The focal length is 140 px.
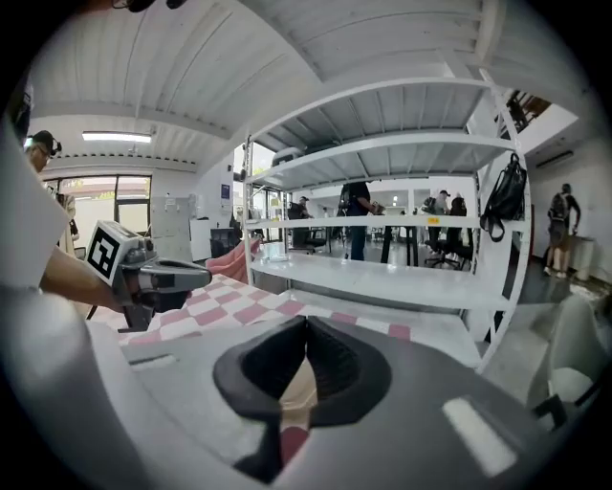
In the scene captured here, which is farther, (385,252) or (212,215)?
(212,215)

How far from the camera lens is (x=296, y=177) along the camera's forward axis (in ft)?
4.342

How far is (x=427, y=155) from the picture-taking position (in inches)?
27.28

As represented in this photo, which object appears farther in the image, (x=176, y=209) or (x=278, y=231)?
(x=278, y=231)

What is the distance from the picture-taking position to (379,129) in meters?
1.084

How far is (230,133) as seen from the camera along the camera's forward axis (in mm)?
2410

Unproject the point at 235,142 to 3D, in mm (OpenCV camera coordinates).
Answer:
(-1479, -2130, 2454)

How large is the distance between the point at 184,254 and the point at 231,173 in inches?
129.73

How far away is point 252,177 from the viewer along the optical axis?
1.236m

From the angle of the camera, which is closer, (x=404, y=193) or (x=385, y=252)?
(x=385, y=252)

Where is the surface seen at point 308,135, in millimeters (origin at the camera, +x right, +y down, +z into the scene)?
(16, -1098, 1251)

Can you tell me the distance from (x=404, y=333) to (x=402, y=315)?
1.265 meters

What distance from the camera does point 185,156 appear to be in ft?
9.481

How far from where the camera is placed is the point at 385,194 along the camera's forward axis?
6.839 m

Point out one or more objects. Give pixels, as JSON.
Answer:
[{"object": "container", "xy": [298, 388]}]

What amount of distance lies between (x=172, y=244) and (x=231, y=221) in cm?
223.5

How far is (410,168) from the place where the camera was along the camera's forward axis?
3.155 ft

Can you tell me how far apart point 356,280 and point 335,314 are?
1.982ft
